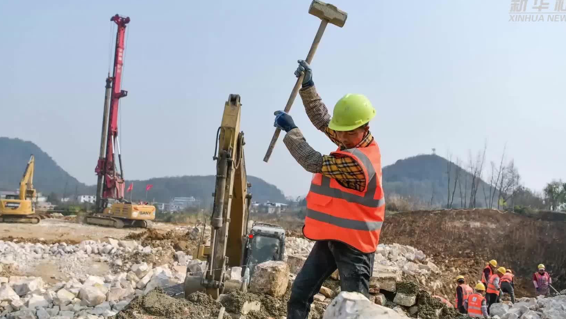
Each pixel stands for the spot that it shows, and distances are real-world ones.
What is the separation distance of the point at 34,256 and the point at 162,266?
305 centimetres

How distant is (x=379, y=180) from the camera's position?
280 centimetres

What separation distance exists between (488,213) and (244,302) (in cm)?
2408

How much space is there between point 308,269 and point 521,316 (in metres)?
6.60

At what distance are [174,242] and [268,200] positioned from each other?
6408 centimetres

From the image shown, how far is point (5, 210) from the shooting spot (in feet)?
57.5

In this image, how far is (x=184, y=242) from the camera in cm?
1470

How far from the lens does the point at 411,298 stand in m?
5.20

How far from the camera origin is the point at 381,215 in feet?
9.35

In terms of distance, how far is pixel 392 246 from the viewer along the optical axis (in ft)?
59.9

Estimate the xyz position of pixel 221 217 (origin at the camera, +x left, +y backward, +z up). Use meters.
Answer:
(0.65, -4.96, -0.62)

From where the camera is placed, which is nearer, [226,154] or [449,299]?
[226,154]

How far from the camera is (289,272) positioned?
527cm

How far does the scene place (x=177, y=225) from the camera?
24408 millimetres

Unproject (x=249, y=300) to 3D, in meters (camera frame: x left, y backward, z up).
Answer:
(0.32, -4.44, -1.33)

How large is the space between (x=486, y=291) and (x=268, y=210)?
27363mm

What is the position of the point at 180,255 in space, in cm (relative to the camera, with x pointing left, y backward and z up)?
(275, -1257, -258)

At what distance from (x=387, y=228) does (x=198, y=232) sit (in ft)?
38.6

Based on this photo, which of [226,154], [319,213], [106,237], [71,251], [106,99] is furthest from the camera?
[106,99]

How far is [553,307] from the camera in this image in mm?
6784

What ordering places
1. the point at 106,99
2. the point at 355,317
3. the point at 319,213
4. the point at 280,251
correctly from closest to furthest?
1. the point at 355,317
2. the point at 319,213
3. the point at 280,251
4. the point at 106,99
